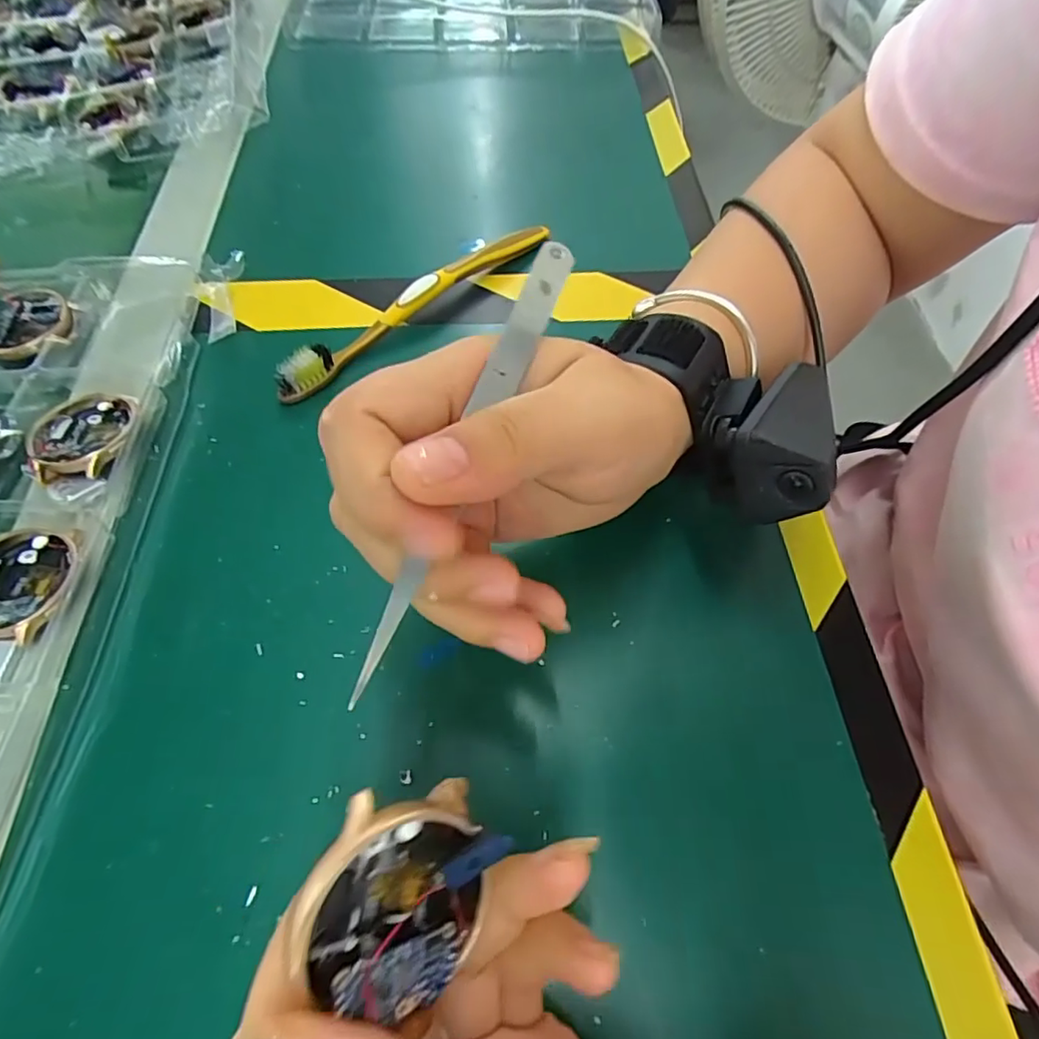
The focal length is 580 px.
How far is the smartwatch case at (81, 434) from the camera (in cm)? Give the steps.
Opposite edges: (26, 438), (127, 438)
True span across the line of sight ≈ 4.4 cm
Span in pixels = 127 - 26 = 101 px
Distance = focal length * true span / span in pixels = 580 * 4.4 / 101 = 25.3 cm
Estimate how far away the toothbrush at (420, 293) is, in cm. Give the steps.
Opposite edges: (277, 395), (538, 225)
True span across the line of sight ≈ 16.3 cm
Span in pixels = sqrt((538 - 277)^2 + (395 - 225)^2) = 311 px
Distance = focal length * true span / span in pixels = 580 * 16.3 / 311 = 30.4 cm
